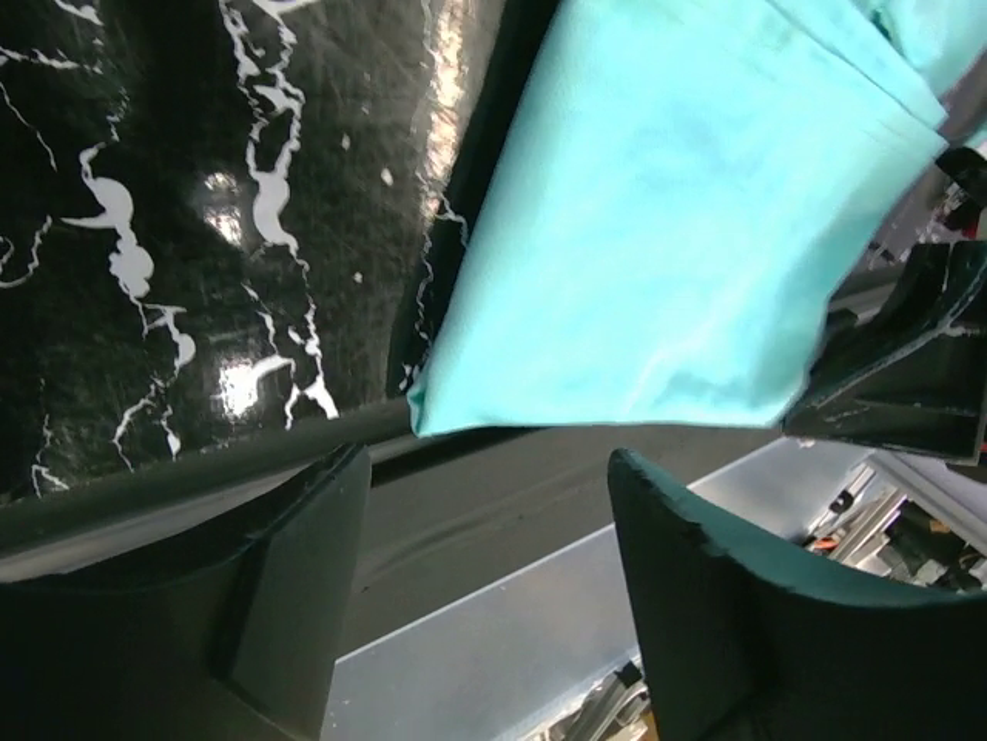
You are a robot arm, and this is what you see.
Operator: What lateral correction lines the TCP up with the teal t-shirt at (680, 263)?
Robot: 2.9 inches to the right
Operator: Tell me how much farther the gripper must advance to line up with the teal t-shirt at (680, 263).
Robot: 4.1 inches
